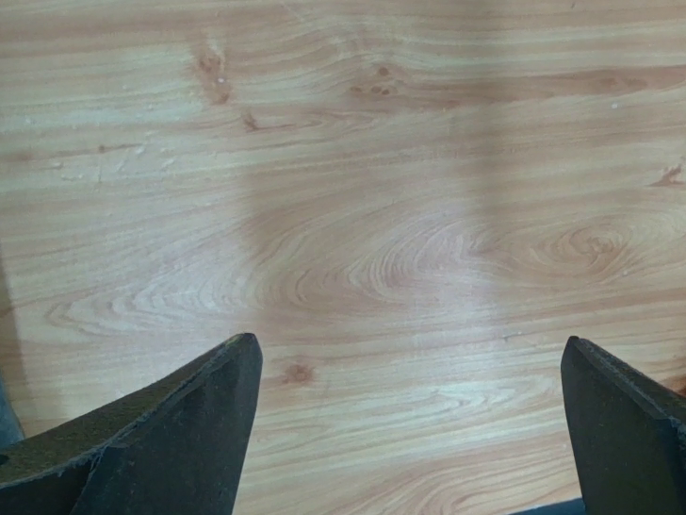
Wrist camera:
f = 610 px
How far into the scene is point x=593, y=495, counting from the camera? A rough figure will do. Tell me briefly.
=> About 117 millimetres from the camera.
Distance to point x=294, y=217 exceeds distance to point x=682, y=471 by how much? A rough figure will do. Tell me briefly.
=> The gap is 267 millimetres.
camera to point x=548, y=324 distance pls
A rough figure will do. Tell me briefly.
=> Roughly 370 millimetres from the viewpoint.
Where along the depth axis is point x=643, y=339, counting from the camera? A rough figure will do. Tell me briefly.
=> The depth is 378 millimetres.
